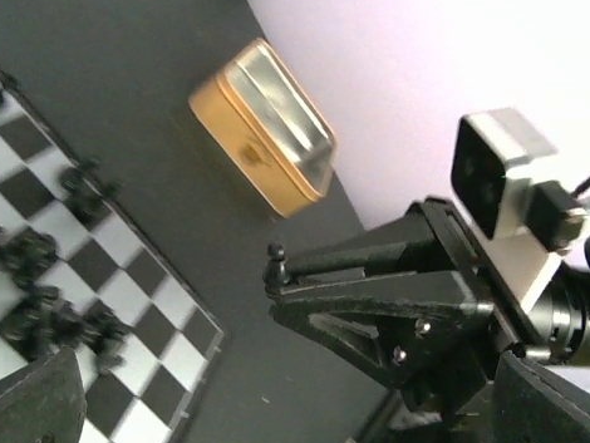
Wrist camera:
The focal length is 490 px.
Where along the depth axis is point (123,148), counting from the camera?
approximately 428 mm

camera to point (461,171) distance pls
approximately 215 mm

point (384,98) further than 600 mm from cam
yes

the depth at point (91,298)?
approximately 316 mm

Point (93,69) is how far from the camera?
approximately 441 mm

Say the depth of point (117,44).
approximately 488 mm

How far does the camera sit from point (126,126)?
approximately 443 mm

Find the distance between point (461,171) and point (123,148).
approximately 311 mm

